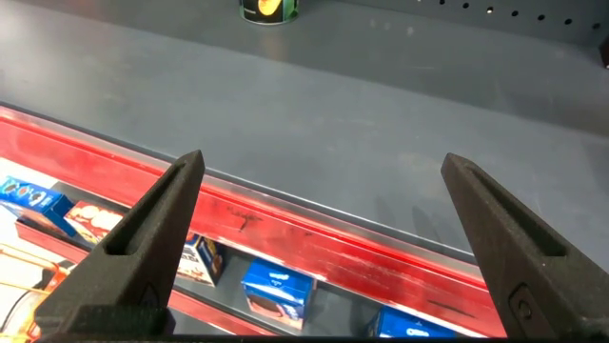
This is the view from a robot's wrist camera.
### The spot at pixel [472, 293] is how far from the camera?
0.192 meters.

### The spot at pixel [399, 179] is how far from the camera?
0.229 meters.

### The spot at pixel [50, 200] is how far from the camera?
0.532 meters.

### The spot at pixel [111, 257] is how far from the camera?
0.071 meters.

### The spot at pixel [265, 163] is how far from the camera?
0.228 meters.

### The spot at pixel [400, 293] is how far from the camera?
0.209 meters.

